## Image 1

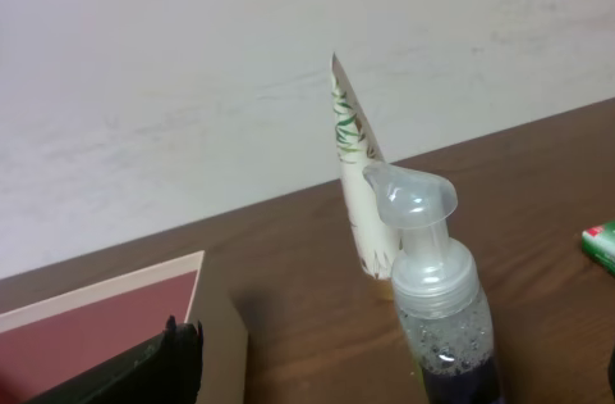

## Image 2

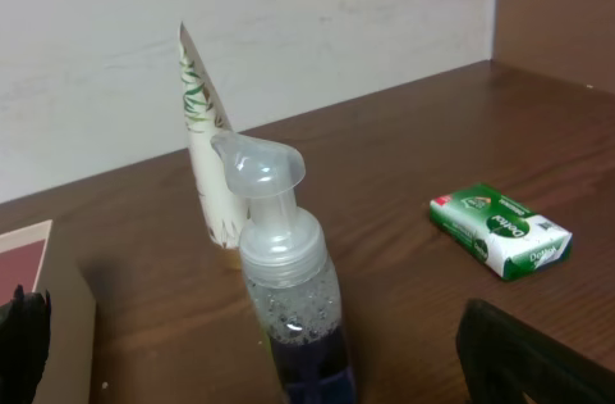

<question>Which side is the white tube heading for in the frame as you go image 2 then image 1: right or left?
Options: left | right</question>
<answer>right</answer>
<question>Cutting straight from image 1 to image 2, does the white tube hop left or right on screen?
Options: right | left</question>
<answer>left</answer>
